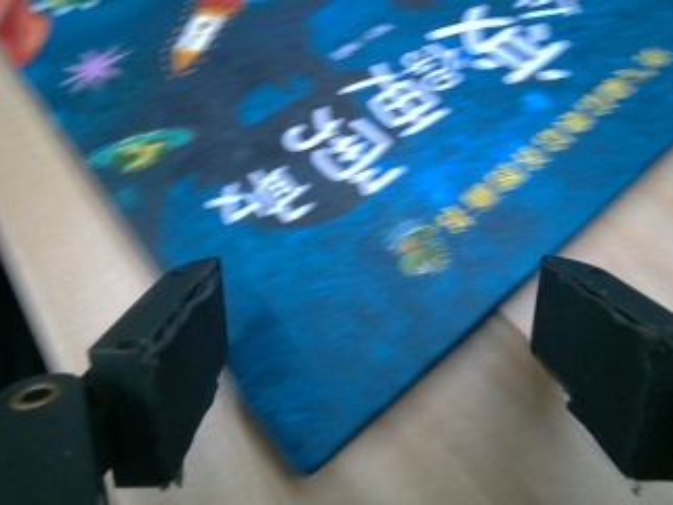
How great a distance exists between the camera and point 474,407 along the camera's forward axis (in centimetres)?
10.2

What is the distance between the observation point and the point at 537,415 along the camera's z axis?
10.0cm

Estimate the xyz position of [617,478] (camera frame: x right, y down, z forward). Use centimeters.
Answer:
(5.8, 4.6, 9.2)

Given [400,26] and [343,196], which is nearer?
[343,196]

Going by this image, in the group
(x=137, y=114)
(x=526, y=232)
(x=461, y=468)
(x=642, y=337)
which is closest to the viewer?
(x=642, y=337)

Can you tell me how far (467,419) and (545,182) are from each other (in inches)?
2.73

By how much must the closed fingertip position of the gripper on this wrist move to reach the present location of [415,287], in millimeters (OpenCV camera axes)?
(10, 2, 4)

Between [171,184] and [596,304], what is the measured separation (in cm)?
12.0

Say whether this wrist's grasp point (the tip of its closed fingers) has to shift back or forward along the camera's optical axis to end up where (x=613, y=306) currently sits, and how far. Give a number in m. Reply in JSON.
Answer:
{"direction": "back", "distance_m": 0.044}

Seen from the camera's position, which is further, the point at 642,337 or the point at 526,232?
the point at 526,232

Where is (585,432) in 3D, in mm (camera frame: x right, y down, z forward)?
(54, 39, 97)

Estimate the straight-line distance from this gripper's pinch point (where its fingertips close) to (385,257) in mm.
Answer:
11

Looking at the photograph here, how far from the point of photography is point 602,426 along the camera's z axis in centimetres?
7.0

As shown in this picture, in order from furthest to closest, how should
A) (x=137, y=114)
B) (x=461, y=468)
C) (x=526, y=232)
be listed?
(x=137, y=114), (x=526, y=232), (x=461, y=468)

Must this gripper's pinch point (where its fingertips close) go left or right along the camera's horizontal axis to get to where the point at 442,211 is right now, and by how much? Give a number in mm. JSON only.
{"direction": "right", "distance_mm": 19}

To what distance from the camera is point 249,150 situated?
14.5 centimetres

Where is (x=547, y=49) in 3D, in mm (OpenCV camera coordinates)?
(71, -68, 152)

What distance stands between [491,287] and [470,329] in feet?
0.04

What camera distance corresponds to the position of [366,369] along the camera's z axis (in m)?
0.11

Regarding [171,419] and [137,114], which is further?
[137,114]

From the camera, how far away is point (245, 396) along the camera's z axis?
0.11m

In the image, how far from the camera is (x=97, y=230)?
5.39 inches

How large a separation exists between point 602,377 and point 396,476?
0.159 feet

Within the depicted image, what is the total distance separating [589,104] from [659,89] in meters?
0.02

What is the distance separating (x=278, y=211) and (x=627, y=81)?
0.12 m

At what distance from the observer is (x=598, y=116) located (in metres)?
0.14

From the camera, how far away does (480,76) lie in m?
0.15
